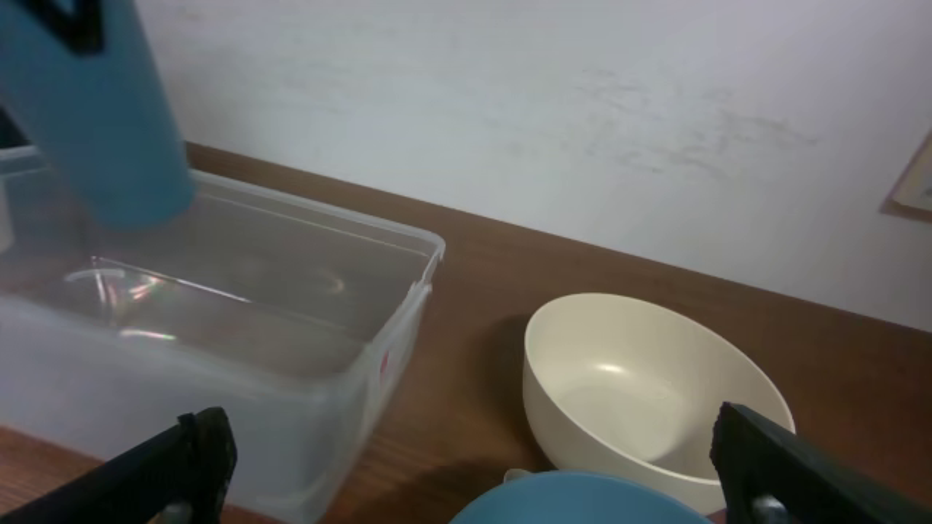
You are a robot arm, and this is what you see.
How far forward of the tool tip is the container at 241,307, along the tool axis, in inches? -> ~10.2 inches.
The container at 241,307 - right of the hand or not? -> No.
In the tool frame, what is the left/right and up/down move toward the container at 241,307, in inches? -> 7.2 inches left, then 4.9 inches down.
